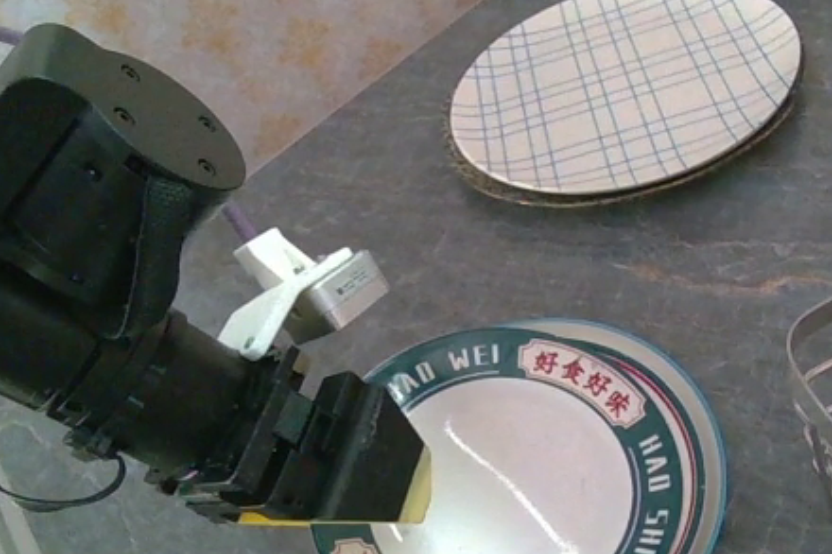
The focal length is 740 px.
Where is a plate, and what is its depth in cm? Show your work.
Location: (628, 86)
Opposite edges: (448, 120), (801, 55)
Size in the image = √((801 - 448)² + (120 - 55)²) = 359 px
Physical size ≈ 25.4 cm
Distance from the camera = focal length · physical size / size in the image = 740 · 25.4 / 359 = 52.4 cm
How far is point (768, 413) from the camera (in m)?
0.384
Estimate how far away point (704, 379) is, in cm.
40.7
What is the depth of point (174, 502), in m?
0.463
